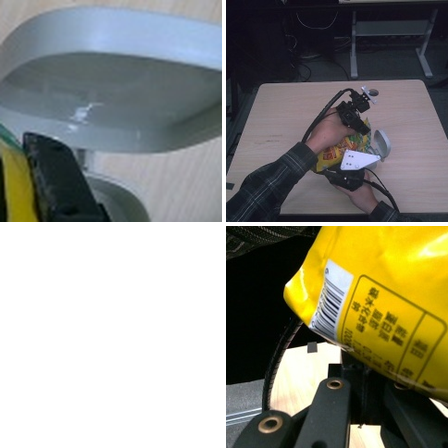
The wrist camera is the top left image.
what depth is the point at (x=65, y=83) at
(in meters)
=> about 0.157 meters
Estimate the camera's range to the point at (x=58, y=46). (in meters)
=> about 0.113 meters
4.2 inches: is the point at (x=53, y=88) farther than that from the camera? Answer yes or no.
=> yes
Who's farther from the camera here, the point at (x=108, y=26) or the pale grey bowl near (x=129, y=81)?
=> the pale grey bowl near (x=129, y=81)
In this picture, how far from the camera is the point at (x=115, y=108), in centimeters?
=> about 17.3 centimeters
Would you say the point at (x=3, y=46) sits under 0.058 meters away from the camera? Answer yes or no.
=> no
